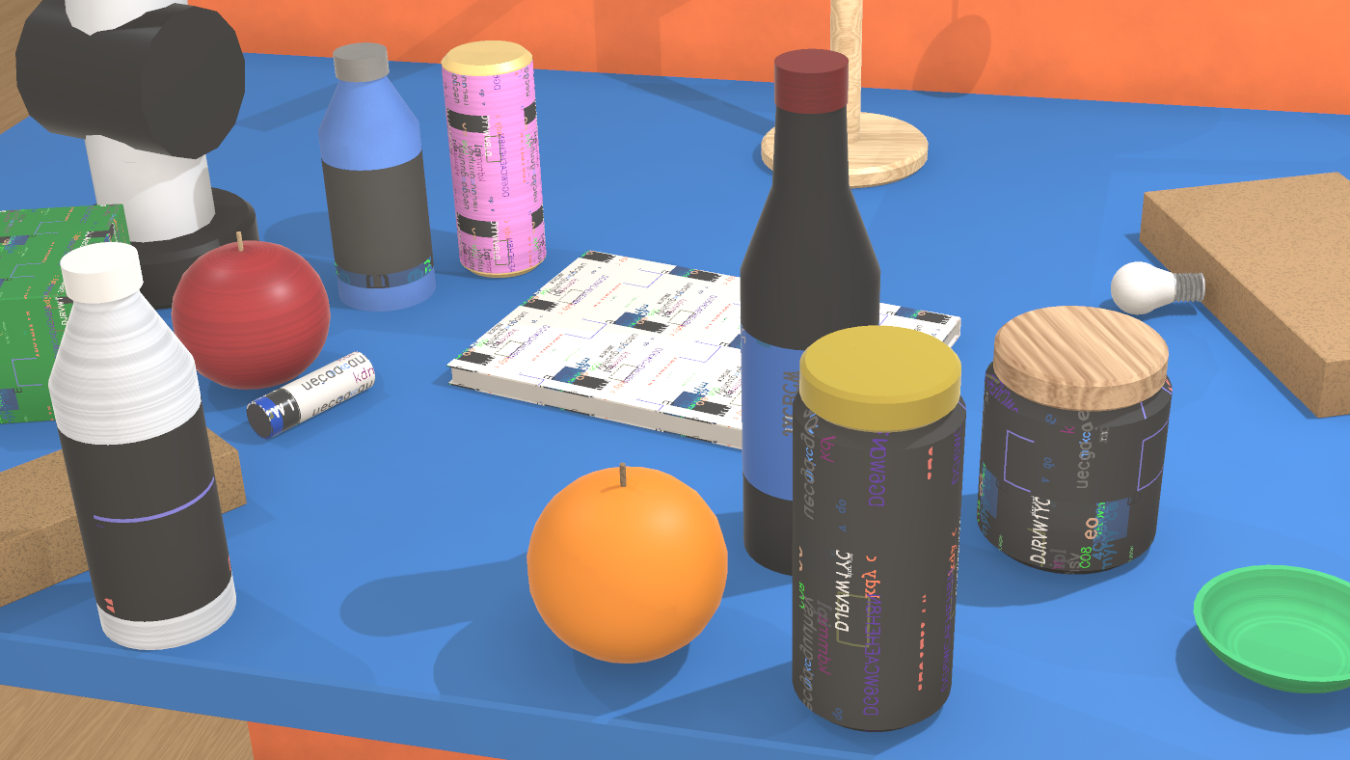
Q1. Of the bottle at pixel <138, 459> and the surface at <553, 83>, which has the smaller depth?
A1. the bottle at pixel <138, 459>

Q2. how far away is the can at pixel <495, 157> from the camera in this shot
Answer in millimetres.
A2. 1061mm

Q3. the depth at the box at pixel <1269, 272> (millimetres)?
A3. 1001mm

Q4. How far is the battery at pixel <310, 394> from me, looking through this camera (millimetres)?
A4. 947mm

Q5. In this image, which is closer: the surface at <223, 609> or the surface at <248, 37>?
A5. the surface at <223, 609>

